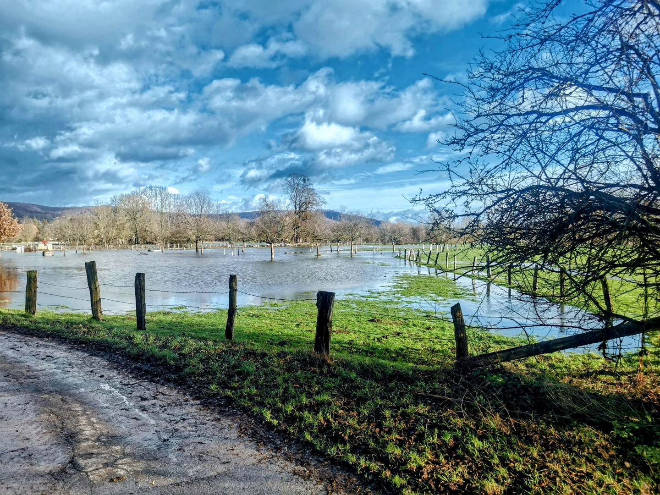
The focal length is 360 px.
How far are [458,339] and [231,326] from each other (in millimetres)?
5336

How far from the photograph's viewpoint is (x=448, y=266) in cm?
4069

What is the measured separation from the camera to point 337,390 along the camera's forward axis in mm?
5371

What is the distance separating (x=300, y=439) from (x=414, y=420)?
1.42 m

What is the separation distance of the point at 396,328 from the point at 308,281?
16259 mm

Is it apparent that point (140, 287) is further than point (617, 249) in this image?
Yes

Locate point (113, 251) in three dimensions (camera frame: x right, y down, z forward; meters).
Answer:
(-48.32, 0.97, 79.50)

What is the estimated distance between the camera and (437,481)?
3.37 meters

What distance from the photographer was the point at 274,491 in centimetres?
325

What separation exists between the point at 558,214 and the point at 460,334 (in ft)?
9.27

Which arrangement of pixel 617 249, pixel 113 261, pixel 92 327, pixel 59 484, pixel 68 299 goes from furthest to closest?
pixel 113 261, pixel 68 299, pixel 92 327, pixel 617 249, pixel 59 484

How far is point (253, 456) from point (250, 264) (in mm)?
40826

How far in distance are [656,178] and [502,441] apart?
3.24 meters

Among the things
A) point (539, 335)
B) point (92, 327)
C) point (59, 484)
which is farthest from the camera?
point (539, 335)

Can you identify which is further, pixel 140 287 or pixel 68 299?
pixel 68 299

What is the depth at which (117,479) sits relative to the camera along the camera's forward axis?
3.39 meters

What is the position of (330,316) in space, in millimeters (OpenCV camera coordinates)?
(4, 1322, 6859)

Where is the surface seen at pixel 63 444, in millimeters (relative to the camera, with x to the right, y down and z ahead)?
(-2986, 2209, 3990)

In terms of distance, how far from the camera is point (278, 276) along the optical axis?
30781 millimetres

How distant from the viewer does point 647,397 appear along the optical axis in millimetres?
4711

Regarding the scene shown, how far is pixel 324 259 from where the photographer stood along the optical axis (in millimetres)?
54188

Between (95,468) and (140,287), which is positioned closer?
(95,468)

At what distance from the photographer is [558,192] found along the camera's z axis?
4199 millimetres
